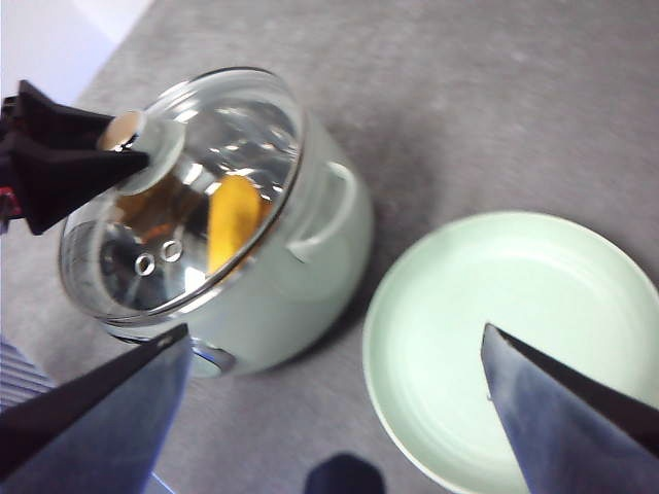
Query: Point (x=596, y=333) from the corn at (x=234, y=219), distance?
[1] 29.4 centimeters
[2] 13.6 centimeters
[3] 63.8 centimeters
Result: [1]
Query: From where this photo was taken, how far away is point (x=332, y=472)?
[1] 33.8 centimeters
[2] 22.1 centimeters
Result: [1]
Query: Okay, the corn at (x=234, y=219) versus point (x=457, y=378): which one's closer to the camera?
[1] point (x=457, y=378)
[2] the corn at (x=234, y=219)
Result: [1]
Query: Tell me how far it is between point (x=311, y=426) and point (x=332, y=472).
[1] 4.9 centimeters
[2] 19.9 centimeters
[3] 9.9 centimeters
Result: [1]
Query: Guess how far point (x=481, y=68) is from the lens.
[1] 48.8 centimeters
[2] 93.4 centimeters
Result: [1]
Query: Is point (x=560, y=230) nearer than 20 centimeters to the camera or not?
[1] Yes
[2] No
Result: [2]
